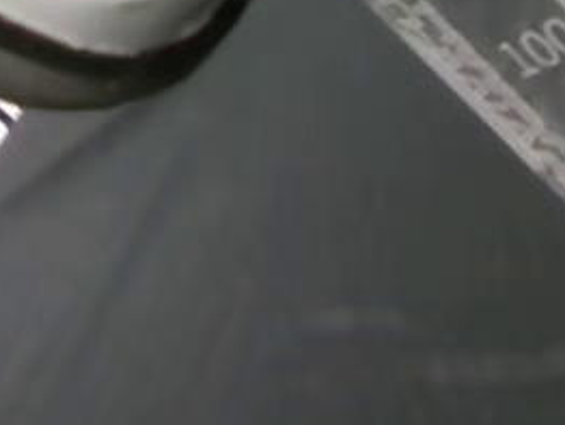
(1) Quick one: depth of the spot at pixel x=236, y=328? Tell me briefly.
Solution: Maybe 35 centimeters.
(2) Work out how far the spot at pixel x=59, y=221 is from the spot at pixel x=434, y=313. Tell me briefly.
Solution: About 31 centimeters apart.
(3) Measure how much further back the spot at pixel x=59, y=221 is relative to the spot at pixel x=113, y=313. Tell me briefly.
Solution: Around 13 centimeters deeper.
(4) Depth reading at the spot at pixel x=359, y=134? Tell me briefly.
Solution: Roughly 38 centimeters from the viewpoint.
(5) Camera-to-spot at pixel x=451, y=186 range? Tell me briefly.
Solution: That's 31 centimeters.
